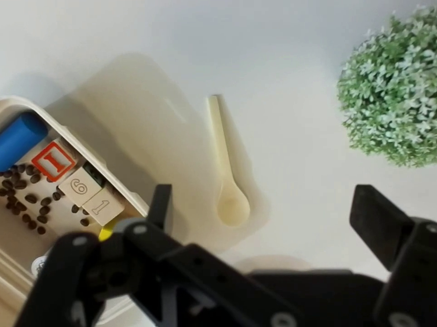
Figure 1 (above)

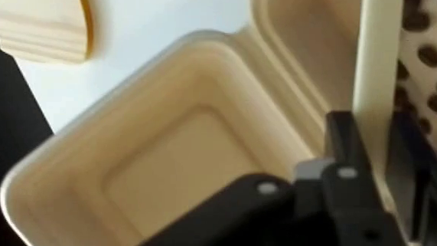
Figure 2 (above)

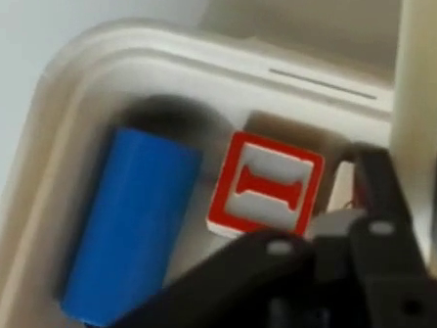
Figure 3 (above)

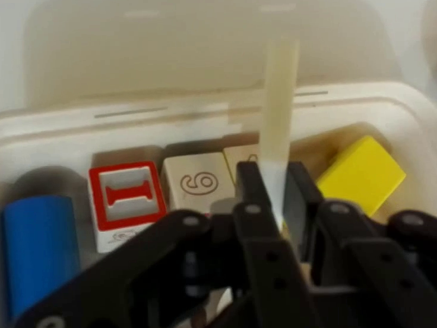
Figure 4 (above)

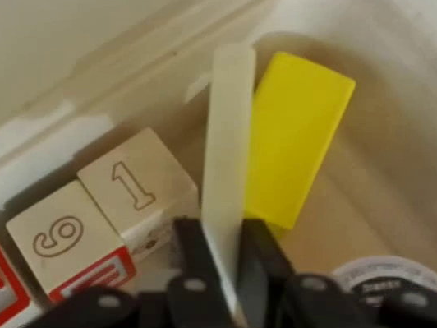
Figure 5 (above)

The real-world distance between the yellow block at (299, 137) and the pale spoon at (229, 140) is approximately 4 cm.
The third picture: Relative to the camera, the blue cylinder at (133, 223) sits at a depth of 22 cm.
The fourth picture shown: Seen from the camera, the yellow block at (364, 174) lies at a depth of 25 cm.
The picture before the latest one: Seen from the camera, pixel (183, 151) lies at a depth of 24 cm.
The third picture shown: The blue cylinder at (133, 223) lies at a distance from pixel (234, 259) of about 11 cm.
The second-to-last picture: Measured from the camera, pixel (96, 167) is 22 cm away.
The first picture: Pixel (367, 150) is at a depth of 27 cm.
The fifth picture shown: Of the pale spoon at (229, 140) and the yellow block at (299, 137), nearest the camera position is the pale spoon.
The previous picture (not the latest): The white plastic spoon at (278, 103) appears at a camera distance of 16 cm.
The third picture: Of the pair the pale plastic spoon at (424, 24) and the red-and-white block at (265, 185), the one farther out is the red-and-white block.
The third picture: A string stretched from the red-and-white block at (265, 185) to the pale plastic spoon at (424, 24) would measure 8 cm.
